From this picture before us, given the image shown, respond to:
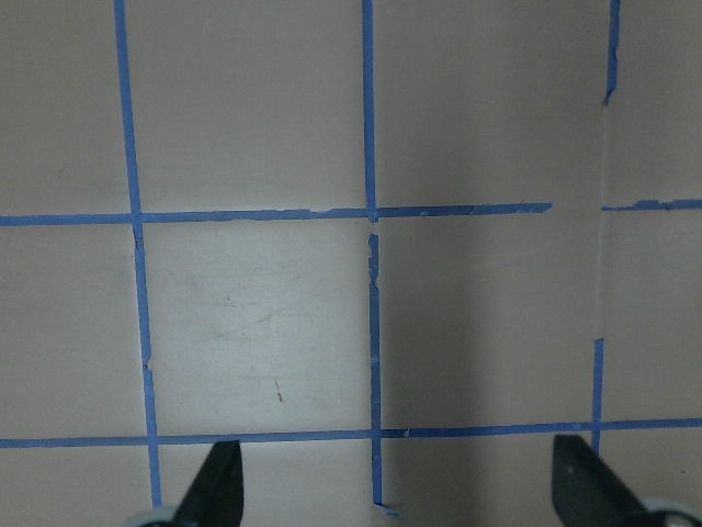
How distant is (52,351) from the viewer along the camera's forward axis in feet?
1.756

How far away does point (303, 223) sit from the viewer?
52.3 centimetres

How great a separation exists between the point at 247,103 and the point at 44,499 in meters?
0.481

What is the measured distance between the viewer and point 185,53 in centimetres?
50.0

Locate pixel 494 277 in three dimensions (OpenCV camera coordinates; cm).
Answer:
(14.7, 1.2, 53.5)

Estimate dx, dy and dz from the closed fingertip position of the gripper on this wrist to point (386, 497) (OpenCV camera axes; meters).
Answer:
(0.024, 0.200, 0.403)

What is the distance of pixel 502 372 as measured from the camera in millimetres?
548

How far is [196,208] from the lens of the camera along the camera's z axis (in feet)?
1.703

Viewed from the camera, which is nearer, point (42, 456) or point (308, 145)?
point (308, 145)

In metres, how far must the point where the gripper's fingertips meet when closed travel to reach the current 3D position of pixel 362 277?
0.375

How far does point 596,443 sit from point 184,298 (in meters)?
0.473

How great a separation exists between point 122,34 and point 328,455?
0.480 metres

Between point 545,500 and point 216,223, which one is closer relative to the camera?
point 216,223

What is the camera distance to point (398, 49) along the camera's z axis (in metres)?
0.503

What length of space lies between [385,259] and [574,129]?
0.233 metres

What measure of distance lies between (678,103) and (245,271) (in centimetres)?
47.5

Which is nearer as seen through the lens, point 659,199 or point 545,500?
point 659,199

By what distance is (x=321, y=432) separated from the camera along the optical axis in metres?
0.552

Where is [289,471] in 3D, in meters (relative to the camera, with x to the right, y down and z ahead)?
(-0.071, 0.226, 0.558)

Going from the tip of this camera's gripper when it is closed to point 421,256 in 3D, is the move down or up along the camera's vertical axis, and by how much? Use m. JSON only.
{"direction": "up", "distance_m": 0.067}

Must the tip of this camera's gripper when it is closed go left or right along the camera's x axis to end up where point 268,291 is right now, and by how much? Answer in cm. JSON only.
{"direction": "left", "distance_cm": 10.2}

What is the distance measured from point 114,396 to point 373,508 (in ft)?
1.007

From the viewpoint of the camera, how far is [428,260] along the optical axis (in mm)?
531

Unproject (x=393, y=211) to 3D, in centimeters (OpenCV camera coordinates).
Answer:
(4.0, -5.6, 52.4)

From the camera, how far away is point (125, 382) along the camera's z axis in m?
0.541
